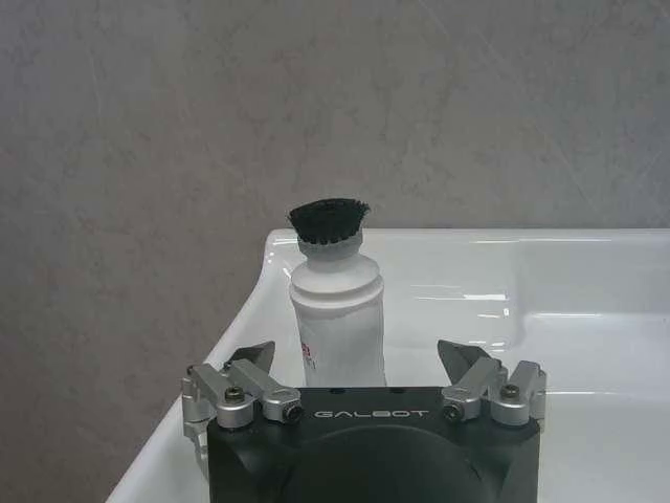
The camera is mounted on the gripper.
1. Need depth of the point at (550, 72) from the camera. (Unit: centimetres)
The range from the camera to the point at (550, 72) is 30.9 centimetres.
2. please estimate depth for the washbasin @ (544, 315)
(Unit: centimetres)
The washbasin @ (544, 315) sits 35.4 centimetres from the camera.
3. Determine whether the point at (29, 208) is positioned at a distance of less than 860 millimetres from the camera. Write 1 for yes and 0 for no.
1
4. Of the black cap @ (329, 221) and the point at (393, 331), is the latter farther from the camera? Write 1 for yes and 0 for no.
1
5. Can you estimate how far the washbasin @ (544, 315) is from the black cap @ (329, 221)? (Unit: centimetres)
The 3D distance between the black cap @ (329, 221) and the washbasin @ (544, 315) comes to 27.8 centimetres.
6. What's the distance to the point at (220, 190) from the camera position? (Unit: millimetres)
Relative to the camera, the point at (220, 190) sits at a depth of 387 millimetres.
